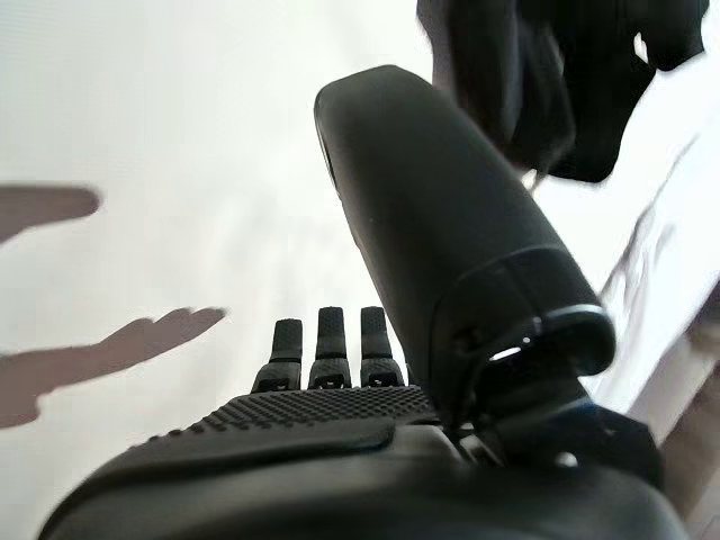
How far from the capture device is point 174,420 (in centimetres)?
31.7

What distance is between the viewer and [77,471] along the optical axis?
0.29m

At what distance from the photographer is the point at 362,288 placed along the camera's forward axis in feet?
1.22

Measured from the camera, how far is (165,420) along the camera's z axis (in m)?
0.31

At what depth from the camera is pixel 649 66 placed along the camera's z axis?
0.30m

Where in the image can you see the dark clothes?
[563,86]
